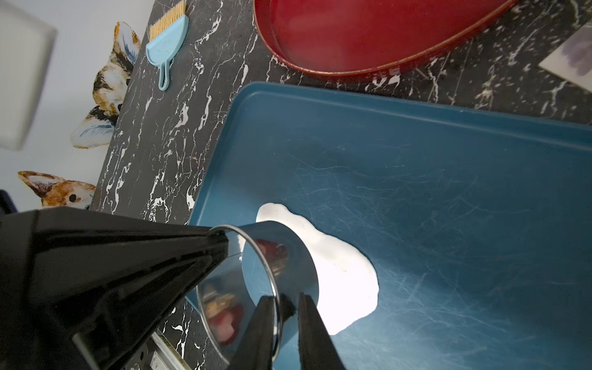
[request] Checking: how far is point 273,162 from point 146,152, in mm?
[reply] 288 millimetres
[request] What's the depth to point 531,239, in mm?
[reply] 134 millimetres
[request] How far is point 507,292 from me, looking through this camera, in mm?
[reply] 135 millimetres
